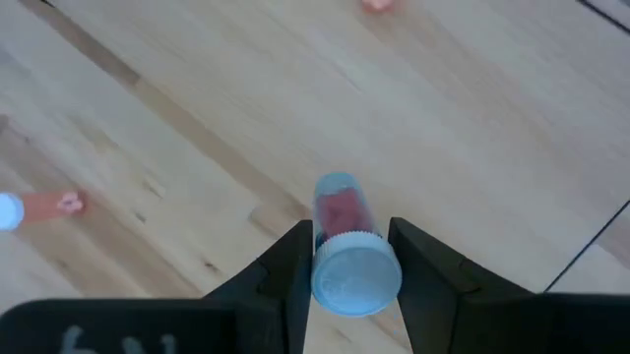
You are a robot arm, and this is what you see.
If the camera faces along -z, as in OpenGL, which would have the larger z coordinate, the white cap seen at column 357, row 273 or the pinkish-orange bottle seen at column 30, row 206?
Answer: the white cap
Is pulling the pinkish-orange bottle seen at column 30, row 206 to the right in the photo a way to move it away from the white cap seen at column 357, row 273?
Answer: no
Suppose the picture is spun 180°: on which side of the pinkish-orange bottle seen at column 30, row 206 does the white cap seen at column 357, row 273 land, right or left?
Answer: left
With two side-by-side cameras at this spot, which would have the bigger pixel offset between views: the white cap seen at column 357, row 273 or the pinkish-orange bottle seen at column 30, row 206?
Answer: the white cap
